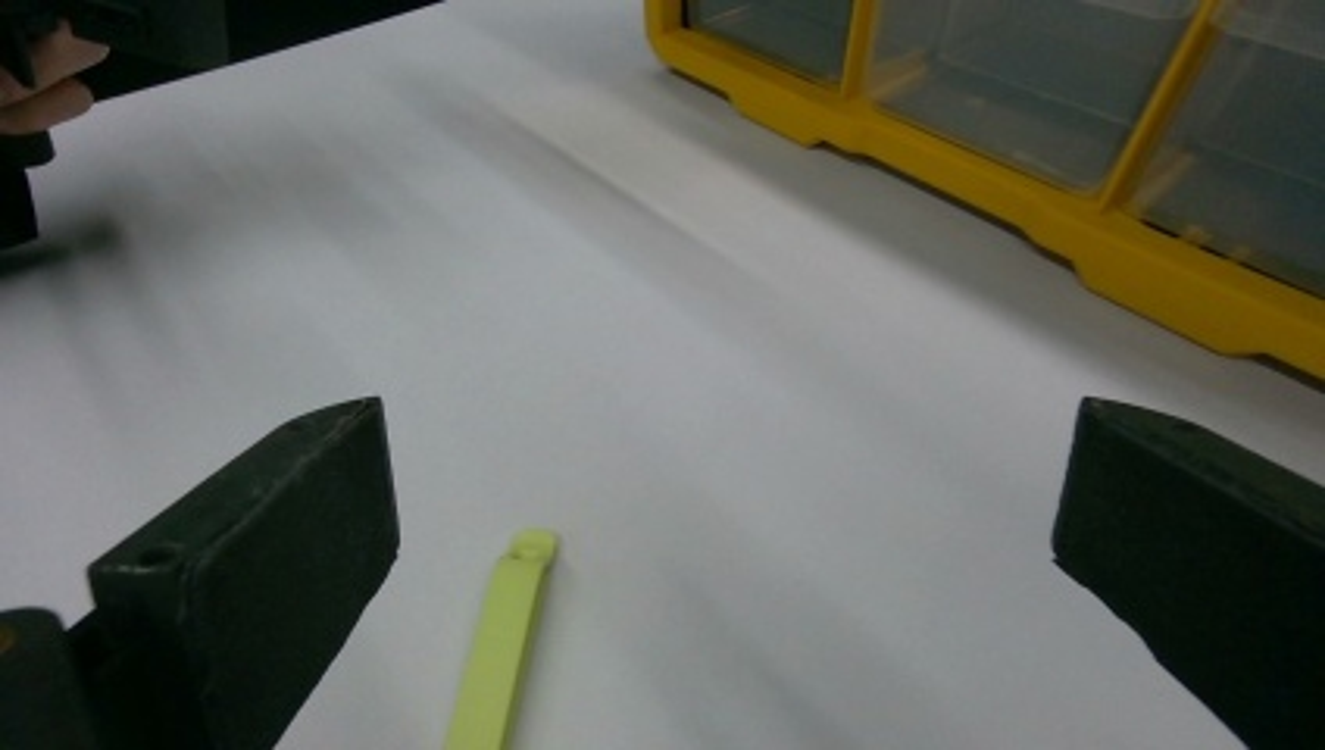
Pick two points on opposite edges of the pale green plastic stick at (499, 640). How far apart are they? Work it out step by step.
Actual span ≈ 1.4 cm
Edges: (477, 634), (528, 648)
Span in pixels = √((528 - 477)² + (648 - 634)²) = 53 px
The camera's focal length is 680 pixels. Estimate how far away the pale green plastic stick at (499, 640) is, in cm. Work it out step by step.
Depth = focal length · actual span / span in pixels = 680 · 1.4 / 53 = 18.0 cm
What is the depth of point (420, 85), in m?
0.40
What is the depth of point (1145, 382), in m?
0.22
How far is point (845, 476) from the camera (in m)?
0.20
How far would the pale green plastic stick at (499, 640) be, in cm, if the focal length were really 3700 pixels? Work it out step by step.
Depth = focal length · actual span / span in pixels = 3700 · 1.4 / 53 = 97.7 cm
